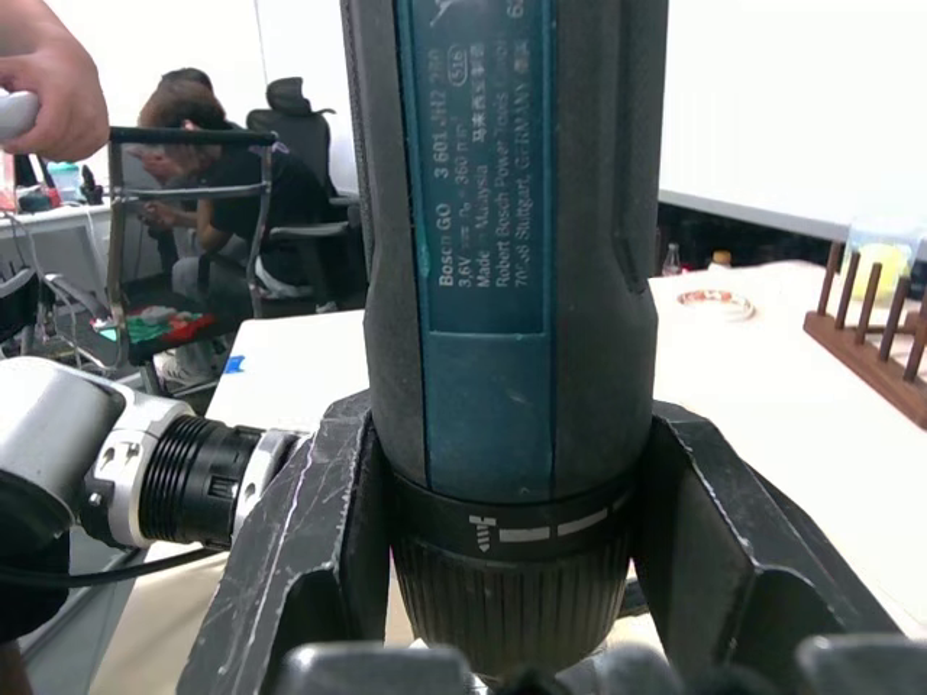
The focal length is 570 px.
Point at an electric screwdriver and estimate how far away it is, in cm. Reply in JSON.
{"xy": [507, 115], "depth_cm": 5.6}
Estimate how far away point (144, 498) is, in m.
0.241
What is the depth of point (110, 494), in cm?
23.6
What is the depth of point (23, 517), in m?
0.225
